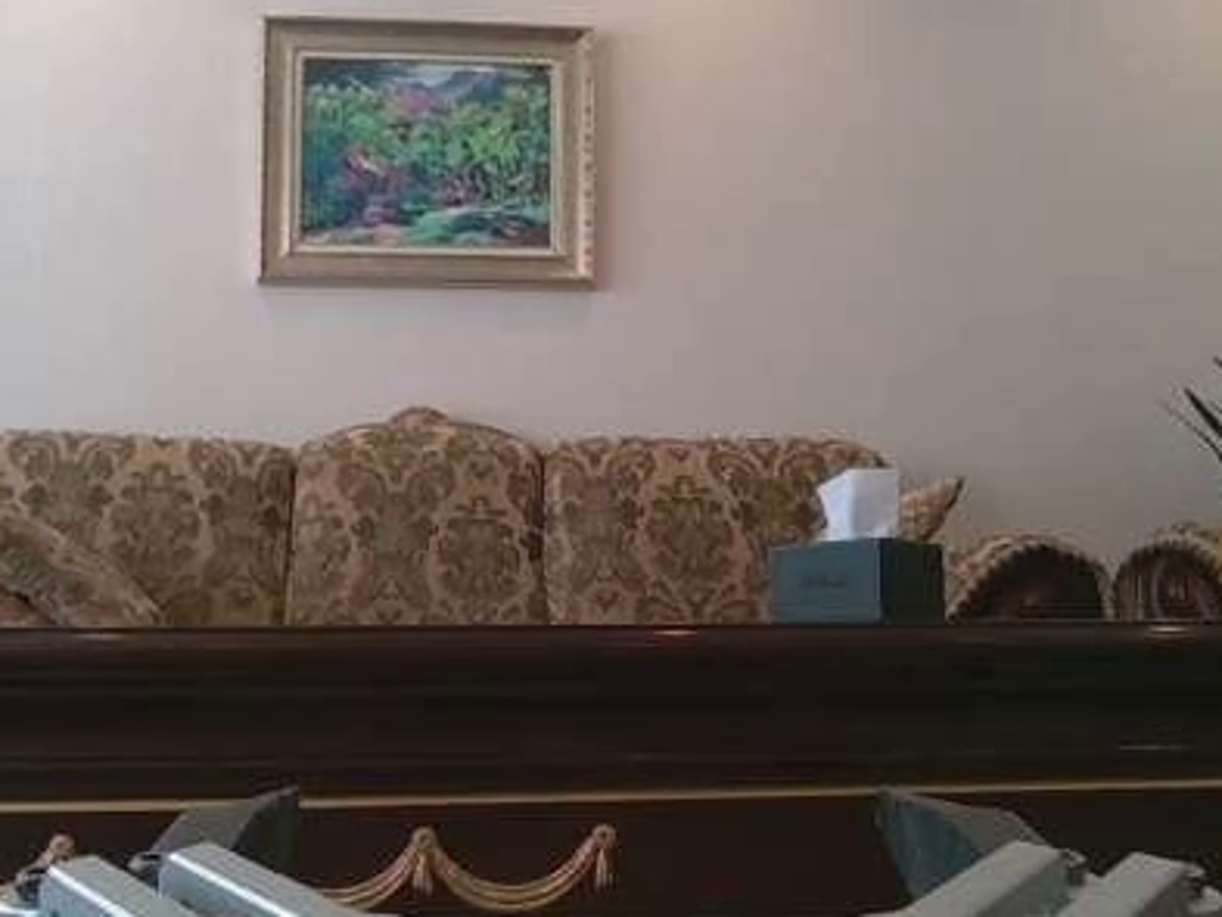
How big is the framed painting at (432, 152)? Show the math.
Real size ≈ 78.1 cm
Opposite edges: (265, 152), (592, 152)
Size in the image = 592 - 265 = 327 px
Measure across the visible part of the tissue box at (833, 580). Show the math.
Real size ≈ 15.7 cm
Opposite edges: (771, 582), (942, 578)
Size in the image = sqrt((942 - 771)^2 + (582 - 578)^2) = 171 px
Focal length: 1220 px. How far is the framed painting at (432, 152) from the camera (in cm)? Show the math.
Distance from the camera = focal length * real size / size in the image = 1220 * 78.1 / 327 = 291.4 cm
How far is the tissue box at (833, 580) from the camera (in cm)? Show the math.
Distance from the camera = focal length * real size / size in the image = 1220 * 15.7 / 171 = 112.0 cm
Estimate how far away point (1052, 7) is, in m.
3.081
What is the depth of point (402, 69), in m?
2.932
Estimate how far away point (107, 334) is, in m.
2.826
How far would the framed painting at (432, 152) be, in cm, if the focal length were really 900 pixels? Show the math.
Distance from the camera = focal length * real size / size in the image = 900 * 78.1 / 327 = 215.0 cm
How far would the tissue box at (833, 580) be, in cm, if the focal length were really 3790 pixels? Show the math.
Distance from the camera = focal length * real size / size in the image = 3790 * 15.7 / 171 = 348.0 cm
